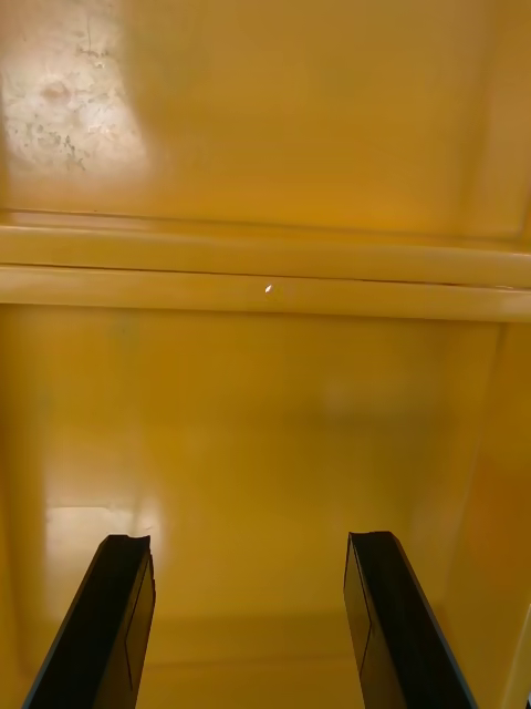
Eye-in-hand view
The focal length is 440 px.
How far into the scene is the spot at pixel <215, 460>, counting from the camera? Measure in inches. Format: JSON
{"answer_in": 10.5}
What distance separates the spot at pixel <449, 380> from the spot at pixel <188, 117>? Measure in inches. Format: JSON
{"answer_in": 8.3}
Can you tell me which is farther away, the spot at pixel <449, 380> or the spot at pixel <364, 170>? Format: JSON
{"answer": "spot at pixel <449, 380>"}
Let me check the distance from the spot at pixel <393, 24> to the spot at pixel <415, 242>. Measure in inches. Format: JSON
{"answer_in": 4.2}
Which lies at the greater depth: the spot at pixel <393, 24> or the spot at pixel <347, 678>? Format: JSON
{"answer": "spot at pixel <347, 678>"}
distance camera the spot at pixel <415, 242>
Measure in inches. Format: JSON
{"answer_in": 9.5}
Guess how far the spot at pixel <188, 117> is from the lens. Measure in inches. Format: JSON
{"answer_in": 8.5}
